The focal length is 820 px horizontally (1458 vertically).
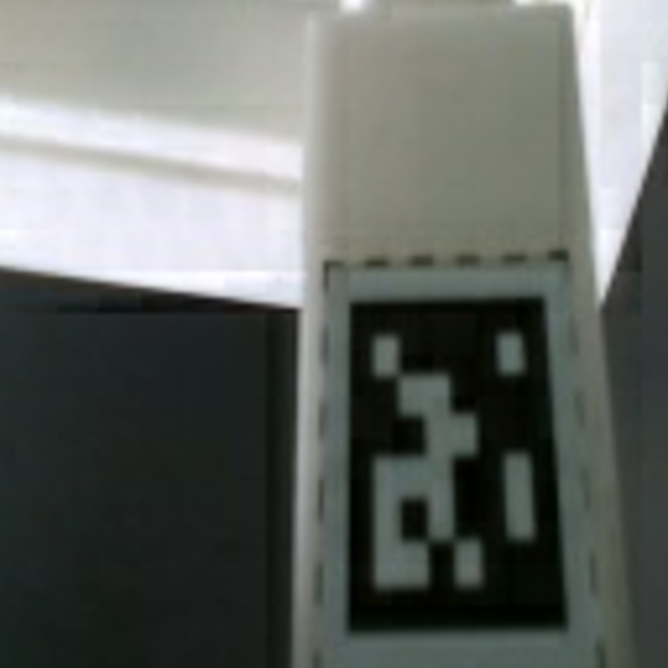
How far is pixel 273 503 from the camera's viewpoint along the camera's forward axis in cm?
28.6

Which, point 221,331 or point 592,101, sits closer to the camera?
point 592,101

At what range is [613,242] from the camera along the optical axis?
0.185 meters

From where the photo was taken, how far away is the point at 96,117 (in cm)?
17.3

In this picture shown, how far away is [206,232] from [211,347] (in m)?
0.067

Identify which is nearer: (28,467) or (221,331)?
(221,331)

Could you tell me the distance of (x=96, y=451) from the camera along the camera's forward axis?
10.80 inches

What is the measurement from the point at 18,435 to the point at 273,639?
0.352 ft

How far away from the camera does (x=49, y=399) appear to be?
263 millimetres

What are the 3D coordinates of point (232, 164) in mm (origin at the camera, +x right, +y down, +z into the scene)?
(-21, -20, 177)

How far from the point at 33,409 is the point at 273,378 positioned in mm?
75

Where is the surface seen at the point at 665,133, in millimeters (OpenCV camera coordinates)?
(85, -29, 207)

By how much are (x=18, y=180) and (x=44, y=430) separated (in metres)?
0.100

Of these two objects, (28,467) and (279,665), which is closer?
(28,467)

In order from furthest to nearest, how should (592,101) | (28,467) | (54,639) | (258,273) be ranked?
(54,639), (28,467), (258,273), (592,101)

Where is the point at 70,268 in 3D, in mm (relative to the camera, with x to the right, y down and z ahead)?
(-59, -8, 191)

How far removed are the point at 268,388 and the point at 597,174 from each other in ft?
0.380

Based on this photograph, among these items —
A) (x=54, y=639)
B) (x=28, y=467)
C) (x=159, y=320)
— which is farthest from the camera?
(x=54, y=639)

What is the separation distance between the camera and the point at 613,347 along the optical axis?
244 mm

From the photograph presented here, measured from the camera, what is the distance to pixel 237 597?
314 mm

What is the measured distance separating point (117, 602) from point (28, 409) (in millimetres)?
69

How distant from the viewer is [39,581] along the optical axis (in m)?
0.310

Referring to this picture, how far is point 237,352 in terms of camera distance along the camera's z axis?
0.250m
